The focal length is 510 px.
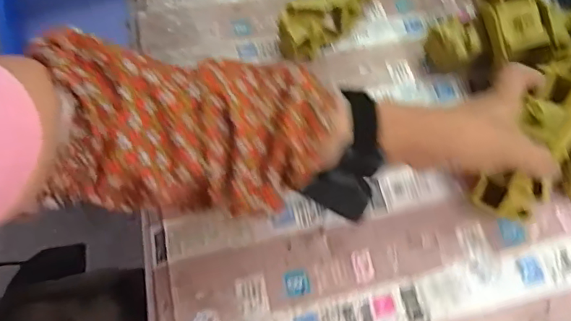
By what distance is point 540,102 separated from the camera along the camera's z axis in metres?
0.412

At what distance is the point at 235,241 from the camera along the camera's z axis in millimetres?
439

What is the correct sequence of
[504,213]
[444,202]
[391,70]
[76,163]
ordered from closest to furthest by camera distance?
[76,163]
[504,213]
[444,202]
[391,70]

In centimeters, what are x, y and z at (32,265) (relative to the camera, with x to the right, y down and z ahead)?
(-23.2, 9.5, 50.4)

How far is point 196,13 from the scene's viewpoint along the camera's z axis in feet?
1.932

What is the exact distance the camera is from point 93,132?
31.6 cm

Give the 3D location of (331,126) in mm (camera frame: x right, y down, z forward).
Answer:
(32, -24, 342)

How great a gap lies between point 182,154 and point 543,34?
35.1cm

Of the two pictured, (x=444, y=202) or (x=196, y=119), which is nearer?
(x=196, y=119)

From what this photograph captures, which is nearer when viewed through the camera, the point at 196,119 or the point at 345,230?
the point at 196,119

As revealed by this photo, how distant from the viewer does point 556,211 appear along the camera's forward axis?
0.437 m

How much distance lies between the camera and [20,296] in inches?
19.26

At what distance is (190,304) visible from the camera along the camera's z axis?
1.383 feet

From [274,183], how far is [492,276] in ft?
0.685

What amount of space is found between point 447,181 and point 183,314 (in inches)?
9.94

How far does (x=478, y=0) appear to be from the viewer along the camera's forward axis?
0.480 m

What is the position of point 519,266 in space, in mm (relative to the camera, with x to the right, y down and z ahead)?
(196, 88, 421)

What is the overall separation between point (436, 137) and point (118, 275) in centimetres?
32.6

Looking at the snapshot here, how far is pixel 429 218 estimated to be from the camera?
0.440 metres

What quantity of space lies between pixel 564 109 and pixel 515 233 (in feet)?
0.374

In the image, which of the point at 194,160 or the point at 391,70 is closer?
the point at 194,160

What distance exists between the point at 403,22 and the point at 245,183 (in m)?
0.329

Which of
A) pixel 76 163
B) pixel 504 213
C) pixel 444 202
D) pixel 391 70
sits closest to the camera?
pixel 76 163
